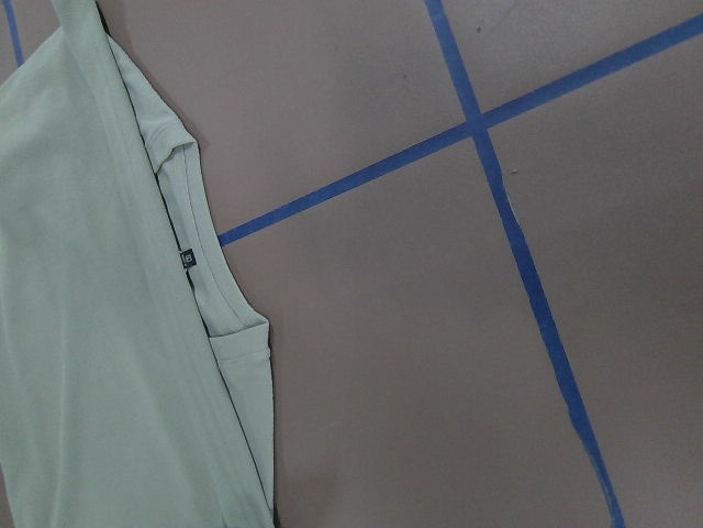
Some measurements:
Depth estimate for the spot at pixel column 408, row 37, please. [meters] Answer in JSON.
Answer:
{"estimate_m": 0.345}
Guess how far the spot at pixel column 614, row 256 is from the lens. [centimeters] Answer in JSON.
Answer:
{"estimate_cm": 29.2}
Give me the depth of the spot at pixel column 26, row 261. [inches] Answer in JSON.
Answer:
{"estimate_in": 19.5}
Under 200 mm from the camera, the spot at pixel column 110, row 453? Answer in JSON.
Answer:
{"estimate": false}
